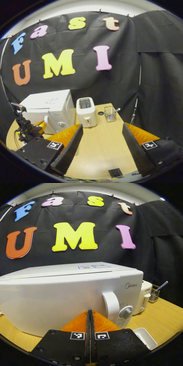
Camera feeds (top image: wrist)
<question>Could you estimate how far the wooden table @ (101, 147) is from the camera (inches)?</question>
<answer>13.9</answer>
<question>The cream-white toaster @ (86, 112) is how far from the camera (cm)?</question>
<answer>48.4</answer>
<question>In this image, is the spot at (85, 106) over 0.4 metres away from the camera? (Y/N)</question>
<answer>Y</answer>
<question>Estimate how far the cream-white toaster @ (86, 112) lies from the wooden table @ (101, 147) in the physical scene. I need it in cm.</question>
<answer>26.8</answer>
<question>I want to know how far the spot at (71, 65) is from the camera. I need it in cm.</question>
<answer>78.1</answer>
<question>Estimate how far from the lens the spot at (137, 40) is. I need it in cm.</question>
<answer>65.3</answer>
